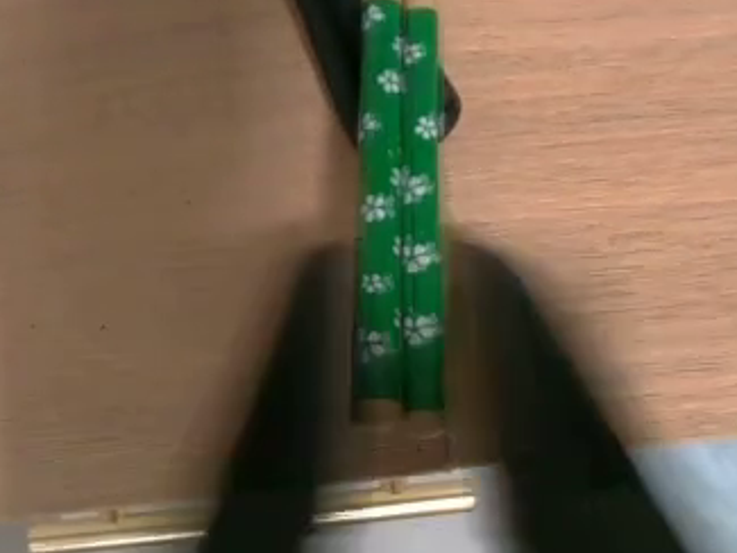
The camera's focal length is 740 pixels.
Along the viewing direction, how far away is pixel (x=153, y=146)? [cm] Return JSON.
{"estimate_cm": 16.0}

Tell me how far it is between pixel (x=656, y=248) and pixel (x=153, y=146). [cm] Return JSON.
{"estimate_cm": 11.1}

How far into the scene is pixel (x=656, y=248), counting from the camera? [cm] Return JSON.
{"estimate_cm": 16.1}

